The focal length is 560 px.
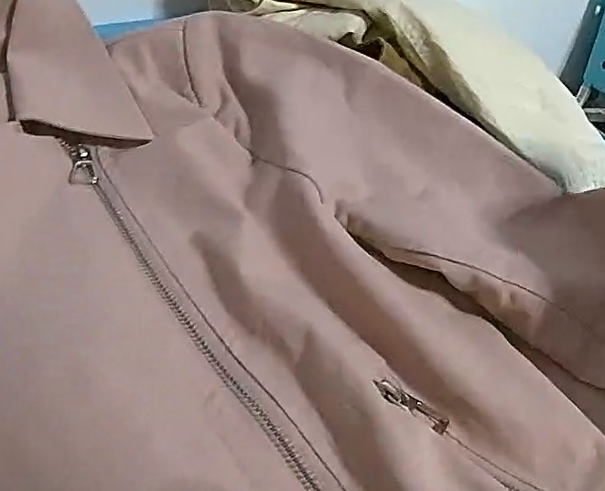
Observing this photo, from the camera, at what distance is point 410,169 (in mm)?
312

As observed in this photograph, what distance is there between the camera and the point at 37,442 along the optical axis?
0.560 feet

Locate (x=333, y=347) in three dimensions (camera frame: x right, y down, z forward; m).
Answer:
(0.013, 0.041, 0.227)

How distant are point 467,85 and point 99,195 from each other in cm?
23.3

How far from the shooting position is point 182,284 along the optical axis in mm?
245

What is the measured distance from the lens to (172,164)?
0.969ft

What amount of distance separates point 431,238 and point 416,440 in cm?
11.2

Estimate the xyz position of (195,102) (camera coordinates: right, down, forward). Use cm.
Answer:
(-6.2, -8.7, 32.7)

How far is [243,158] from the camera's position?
0.31 m

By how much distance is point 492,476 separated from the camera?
0.20m

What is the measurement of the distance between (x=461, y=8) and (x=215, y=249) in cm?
33.6

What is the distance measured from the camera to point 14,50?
0.30 metres

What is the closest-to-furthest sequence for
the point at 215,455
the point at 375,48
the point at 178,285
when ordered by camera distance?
1. the point at 215,455
2. the point at 178,285
3. the point at 375,48

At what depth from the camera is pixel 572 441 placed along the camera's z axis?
212 mm

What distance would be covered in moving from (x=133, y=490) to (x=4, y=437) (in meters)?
0.05

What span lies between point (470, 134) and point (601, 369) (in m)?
0.16

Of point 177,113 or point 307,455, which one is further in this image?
point 177,113

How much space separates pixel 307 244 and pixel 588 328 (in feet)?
0.48

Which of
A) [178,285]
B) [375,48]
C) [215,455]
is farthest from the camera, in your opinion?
[375,48]

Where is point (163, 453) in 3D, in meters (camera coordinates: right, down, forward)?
(-0.049, 0.070, 0.181)

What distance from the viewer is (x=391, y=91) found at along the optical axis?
34.3 cm

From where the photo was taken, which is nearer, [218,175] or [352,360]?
[352,360]

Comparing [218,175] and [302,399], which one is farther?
[218,175]
